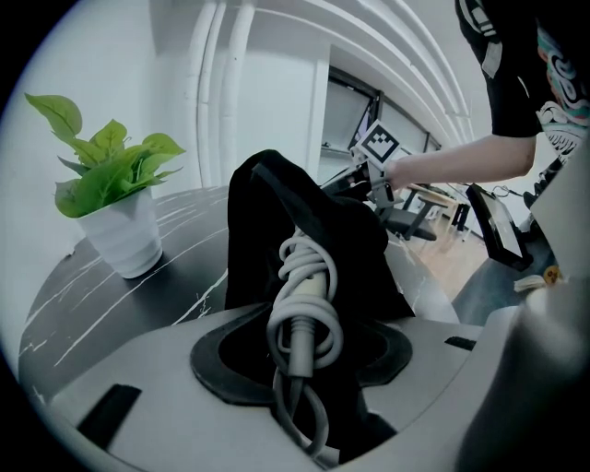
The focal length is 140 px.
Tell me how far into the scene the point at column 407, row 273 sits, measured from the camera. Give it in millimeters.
roughly 172 millimeters
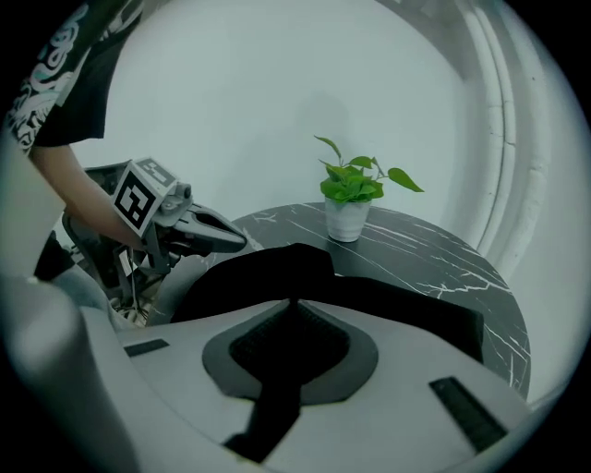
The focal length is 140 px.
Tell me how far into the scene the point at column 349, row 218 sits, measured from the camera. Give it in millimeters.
roughly 275 millimeters
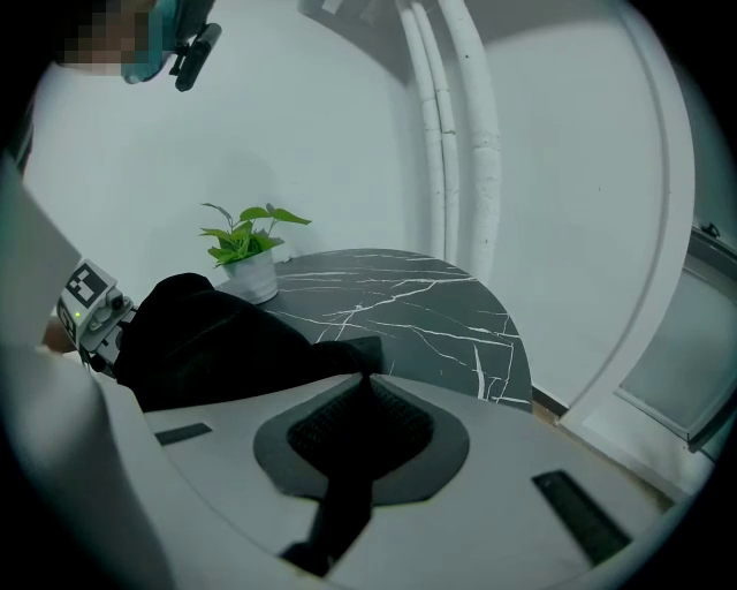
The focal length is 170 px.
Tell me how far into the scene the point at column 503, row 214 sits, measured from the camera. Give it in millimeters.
roughly 421 millimeters
